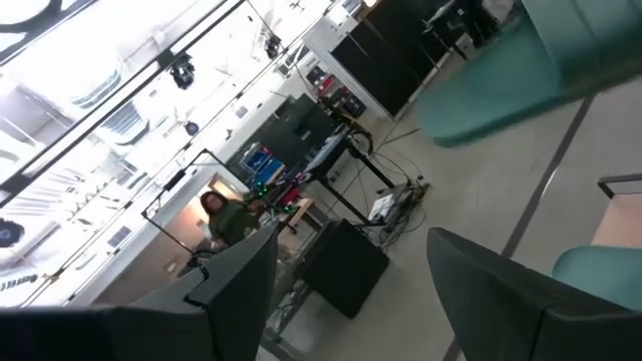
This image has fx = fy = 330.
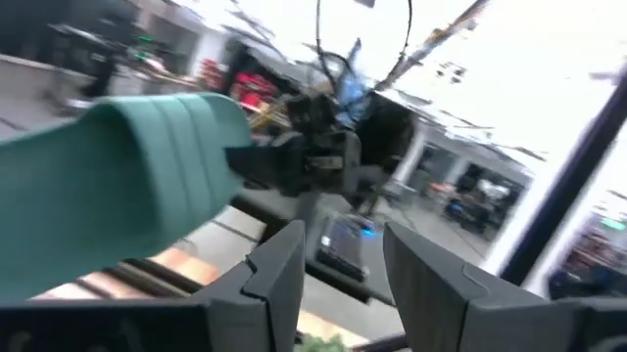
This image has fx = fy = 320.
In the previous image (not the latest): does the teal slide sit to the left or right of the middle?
right
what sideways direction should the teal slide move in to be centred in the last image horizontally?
right
